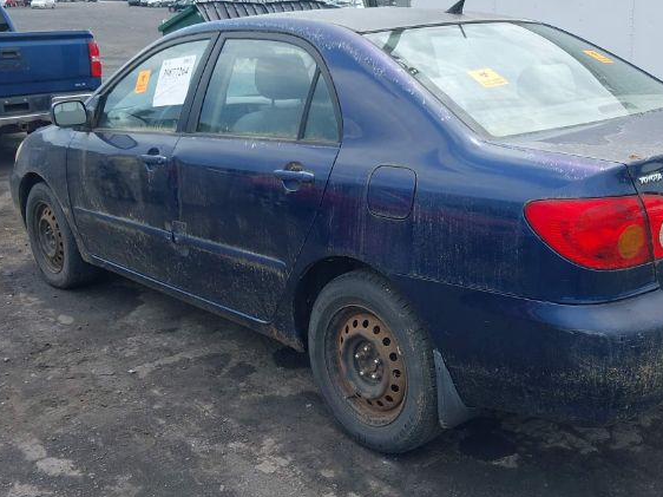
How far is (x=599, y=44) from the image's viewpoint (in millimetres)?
6076

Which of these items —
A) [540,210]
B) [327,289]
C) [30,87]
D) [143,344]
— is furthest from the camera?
[30,87]

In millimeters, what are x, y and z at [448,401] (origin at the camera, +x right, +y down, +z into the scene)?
(417, 544, 2875)

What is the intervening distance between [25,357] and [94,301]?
31.5 inches

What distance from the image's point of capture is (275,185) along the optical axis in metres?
3.31

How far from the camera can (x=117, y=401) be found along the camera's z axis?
12.3ft

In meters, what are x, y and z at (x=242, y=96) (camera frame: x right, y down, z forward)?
(-0.40, -0.68, 3.67)

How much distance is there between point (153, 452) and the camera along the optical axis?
3320mm

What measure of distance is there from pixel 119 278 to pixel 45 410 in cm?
177

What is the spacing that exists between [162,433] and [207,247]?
84 cm

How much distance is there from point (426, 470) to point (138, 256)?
2.00 metres

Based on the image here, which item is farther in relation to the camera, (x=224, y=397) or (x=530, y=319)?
(x=224, y=397)

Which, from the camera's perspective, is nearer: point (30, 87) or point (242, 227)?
point (242, 227)

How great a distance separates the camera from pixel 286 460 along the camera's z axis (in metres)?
3.20

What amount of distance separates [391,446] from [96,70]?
25.0 ft

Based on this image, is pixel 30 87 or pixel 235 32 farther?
pixel 30 87

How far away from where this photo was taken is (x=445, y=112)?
9.25 feet

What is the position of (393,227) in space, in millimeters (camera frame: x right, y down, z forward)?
(217, -74, 2831)

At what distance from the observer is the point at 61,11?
2571 inches

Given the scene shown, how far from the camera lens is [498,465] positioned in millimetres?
3065

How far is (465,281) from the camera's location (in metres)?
2.62

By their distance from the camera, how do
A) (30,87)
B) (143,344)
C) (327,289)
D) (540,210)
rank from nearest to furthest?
1. (540,210)
2. (327,289)
3. (143,344)
4. (30,87)

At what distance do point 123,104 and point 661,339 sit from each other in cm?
311
